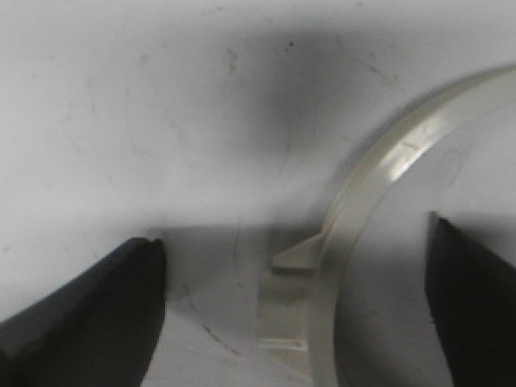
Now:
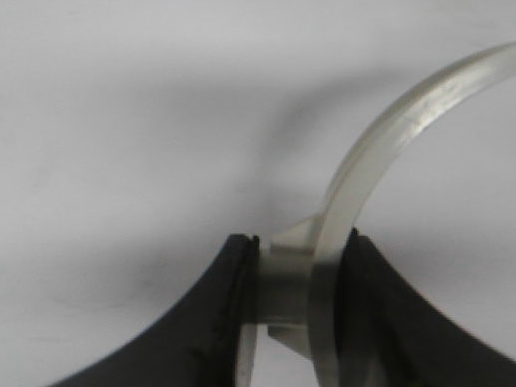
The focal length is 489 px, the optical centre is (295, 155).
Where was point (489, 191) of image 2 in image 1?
out of view
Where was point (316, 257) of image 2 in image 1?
moved
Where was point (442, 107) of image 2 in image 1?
moved
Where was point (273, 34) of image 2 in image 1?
out of view
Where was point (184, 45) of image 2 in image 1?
out of view
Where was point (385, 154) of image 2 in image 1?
moved
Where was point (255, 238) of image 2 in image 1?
on the gripper
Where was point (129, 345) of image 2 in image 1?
on the gripper
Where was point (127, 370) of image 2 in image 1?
on the gripper
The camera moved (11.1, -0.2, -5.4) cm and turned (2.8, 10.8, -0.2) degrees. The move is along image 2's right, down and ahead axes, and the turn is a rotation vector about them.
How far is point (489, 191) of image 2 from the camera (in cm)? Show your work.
In image 1: out of view, so can't triangulate
Depth ≈ 21.2 cm
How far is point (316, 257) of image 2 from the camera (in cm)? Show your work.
In image 1: it moved, so can't triangulate
Depth ≈ 11.1 cm
